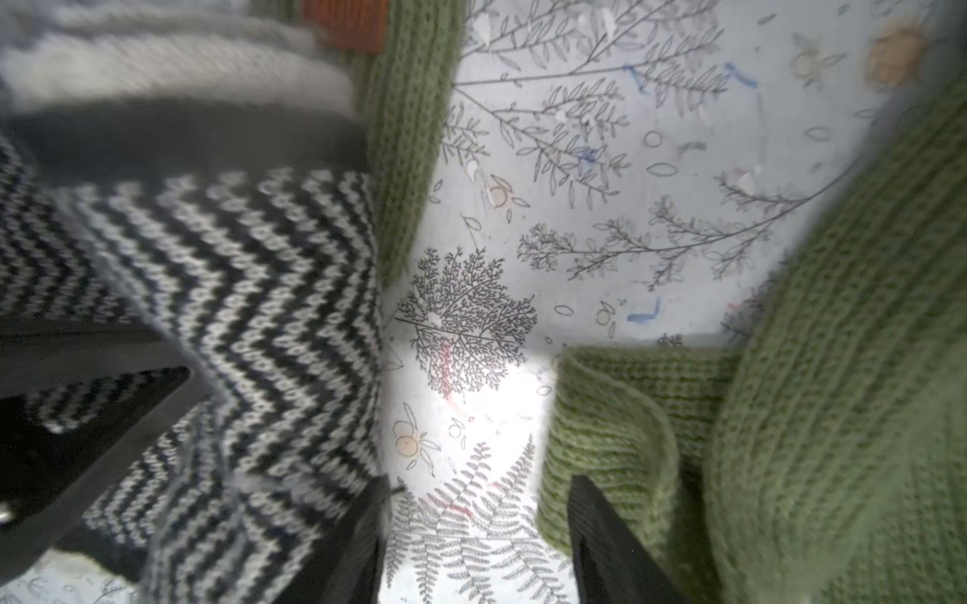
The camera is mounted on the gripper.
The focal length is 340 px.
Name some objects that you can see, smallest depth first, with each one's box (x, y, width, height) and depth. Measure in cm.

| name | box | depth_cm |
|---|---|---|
| black white knitted garment | [0, 31, 381, 572] | 7.7 |
| green knitted garment | [252, 0, 213, 285] | 13.2 |

